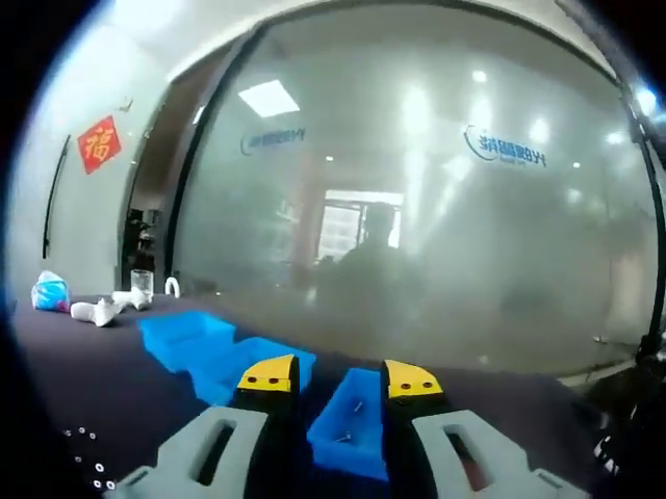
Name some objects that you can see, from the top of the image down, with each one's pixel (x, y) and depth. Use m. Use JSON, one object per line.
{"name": "white curved plastic object", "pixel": [171, 284], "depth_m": 0.614}
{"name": "blue plastic tray", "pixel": [223, 324], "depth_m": 0.362}
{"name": "blue plastic tray", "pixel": [206, 374], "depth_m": 0.201}

